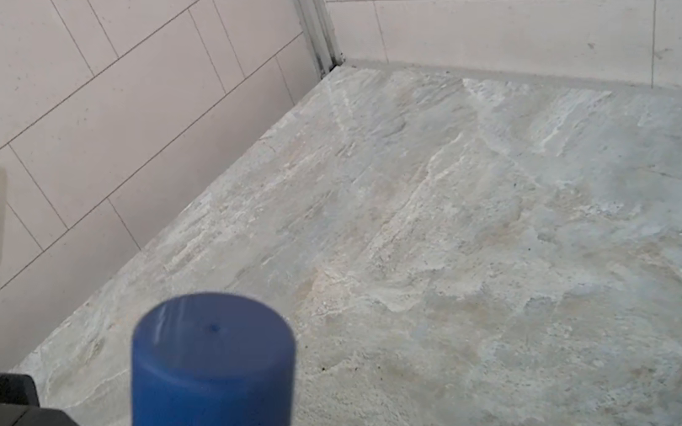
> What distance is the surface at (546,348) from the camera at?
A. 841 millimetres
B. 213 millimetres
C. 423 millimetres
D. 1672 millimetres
C
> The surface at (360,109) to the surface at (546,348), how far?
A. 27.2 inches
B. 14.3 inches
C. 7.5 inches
B
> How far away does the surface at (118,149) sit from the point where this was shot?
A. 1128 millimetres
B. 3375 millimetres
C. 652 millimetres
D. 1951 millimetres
C
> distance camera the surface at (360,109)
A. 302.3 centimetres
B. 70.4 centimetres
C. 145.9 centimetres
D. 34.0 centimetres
B
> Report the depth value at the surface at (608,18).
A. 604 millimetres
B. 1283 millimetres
A
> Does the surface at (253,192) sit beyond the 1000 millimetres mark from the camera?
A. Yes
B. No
B
